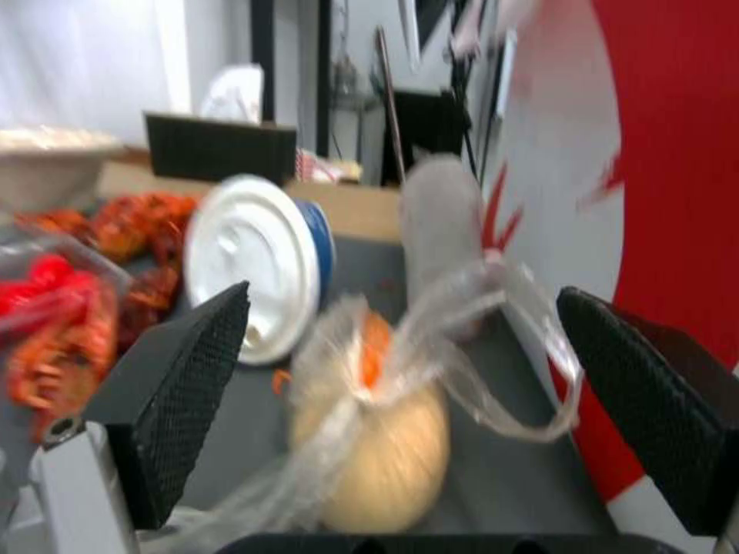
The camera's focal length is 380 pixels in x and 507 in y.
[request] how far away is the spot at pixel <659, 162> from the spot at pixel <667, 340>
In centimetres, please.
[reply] 9.6 cm
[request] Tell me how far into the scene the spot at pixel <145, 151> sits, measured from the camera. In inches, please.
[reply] 28.6 in
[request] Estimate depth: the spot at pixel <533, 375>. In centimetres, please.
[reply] 27.5 cm
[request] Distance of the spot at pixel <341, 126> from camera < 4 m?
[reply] yes
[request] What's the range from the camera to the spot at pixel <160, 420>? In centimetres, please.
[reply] 7.4 cm
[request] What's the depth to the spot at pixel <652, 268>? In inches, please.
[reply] 6.1 in
